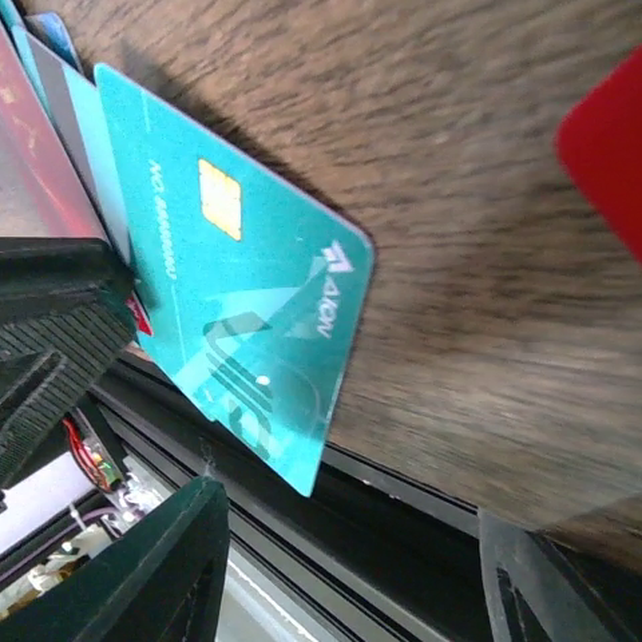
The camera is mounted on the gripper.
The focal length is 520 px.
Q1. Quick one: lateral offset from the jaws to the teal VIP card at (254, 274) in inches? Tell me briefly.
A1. Roughly 0.6 in left for the teal VIP card at (254, 274).

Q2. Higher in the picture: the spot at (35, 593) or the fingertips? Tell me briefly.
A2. The fingertips are higher in the picture.

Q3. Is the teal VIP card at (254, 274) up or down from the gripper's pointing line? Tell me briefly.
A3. Go up.

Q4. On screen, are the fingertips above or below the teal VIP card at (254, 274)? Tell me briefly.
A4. In the picture, the fingertips are below the teal VIP card at (254, 274).

